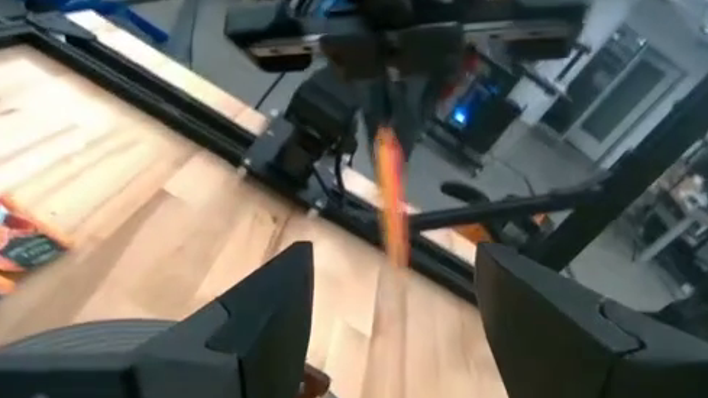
**Question:** How much space is there between your fingertips and the held sachet near (390, 194), in mm?
**Answer:** ~115 millimetres

